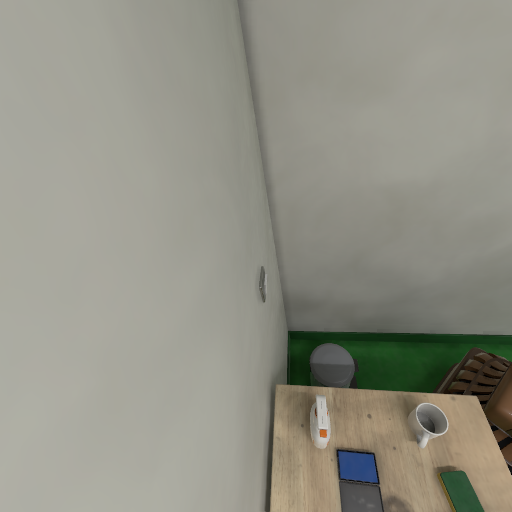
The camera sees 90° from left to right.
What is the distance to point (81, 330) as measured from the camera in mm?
161

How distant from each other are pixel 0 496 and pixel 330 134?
963 mm

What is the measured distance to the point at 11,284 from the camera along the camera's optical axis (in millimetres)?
123

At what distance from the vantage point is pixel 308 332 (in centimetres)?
186.5

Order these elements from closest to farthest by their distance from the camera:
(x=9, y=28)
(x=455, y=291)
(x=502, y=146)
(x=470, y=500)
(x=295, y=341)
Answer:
(x=9, y=28)
(x=470, y=500)
(x=502, y=146)
(x=455, y=291)
(x=295, y=341)

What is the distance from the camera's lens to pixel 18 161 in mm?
128

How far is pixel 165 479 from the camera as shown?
24.7cm

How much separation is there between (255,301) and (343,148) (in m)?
0.605

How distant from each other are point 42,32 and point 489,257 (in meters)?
1.584

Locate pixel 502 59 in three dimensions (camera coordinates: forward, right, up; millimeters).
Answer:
(663, 646, 515)

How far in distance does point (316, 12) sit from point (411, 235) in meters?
0.892

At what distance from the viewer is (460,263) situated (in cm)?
121.5

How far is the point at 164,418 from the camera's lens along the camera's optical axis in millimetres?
249

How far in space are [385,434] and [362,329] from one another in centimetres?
105.0

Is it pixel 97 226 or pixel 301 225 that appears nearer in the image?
pixel 97 226

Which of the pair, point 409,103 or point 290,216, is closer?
point 409,103

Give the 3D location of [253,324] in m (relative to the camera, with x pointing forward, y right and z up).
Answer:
(0.683, -0.007, -0.185)

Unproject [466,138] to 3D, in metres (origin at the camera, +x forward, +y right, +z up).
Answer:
(0.811, 0.675, 0.377)

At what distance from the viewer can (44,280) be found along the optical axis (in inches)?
5.48

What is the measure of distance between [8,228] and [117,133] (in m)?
0.113

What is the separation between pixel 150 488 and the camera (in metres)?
0.224

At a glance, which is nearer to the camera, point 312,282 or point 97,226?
point 97,226

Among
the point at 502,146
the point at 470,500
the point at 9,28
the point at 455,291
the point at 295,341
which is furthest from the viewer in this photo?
the point at 295,341
